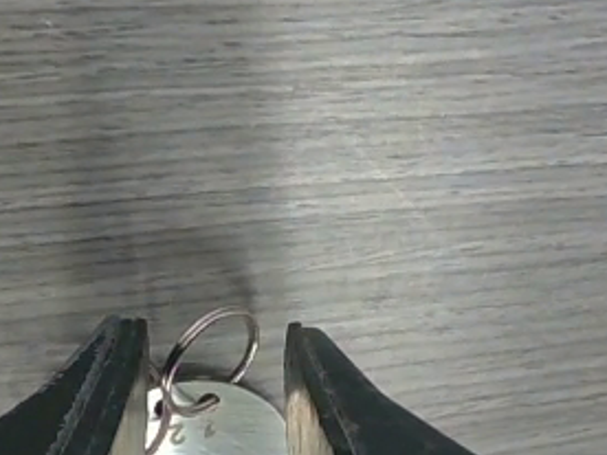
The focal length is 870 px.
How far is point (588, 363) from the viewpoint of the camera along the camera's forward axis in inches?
7.63

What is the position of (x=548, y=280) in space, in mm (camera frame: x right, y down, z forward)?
(50, 11, 184)

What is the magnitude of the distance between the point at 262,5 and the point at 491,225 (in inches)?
2.52

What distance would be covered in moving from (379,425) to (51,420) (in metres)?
0.04

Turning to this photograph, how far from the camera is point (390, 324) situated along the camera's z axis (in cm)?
17.6

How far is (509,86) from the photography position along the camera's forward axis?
0.17 metres

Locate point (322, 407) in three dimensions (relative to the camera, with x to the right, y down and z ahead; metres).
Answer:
(0.002, 0.021, 0.101)

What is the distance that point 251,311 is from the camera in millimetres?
166

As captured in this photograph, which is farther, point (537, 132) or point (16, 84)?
point (537, 132)

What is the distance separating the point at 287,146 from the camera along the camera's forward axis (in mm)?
158

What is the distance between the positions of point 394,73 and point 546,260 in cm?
5.3

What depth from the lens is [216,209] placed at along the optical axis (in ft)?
0.52

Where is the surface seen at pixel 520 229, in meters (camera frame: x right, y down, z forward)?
(0.043, 0.000, 0.178)

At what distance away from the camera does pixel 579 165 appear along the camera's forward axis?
0.580 feet

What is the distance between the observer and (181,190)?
15.5 cm

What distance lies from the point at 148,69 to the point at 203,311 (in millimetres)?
47

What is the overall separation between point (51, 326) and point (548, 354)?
0.10m

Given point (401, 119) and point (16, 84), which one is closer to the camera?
point (16, 84)

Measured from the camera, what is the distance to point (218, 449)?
174 millimetres

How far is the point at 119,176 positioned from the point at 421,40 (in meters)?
0.06
